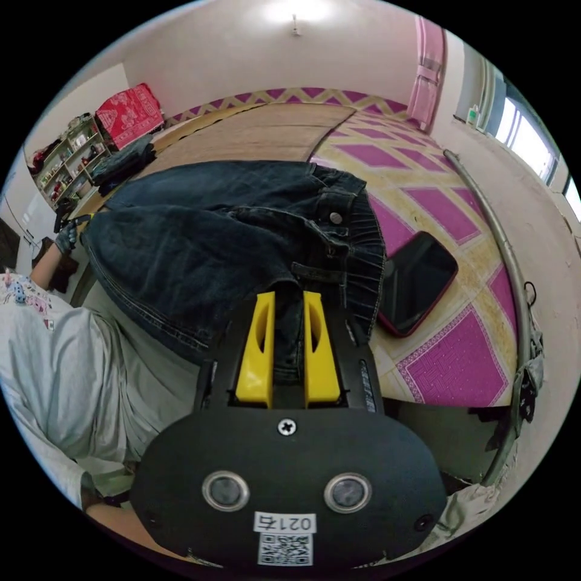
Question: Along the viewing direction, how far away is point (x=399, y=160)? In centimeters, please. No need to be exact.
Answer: Somewhere near 49 cm.

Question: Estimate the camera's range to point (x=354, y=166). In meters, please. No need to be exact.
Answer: It's about 0.44 m away.

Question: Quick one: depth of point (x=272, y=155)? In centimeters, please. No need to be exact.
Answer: About 47 cm from the camera.

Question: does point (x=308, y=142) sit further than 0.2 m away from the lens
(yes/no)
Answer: Yes

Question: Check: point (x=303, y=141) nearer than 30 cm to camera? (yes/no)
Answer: No

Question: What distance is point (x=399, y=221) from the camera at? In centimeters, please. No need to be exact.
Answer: Close to 32 cm.

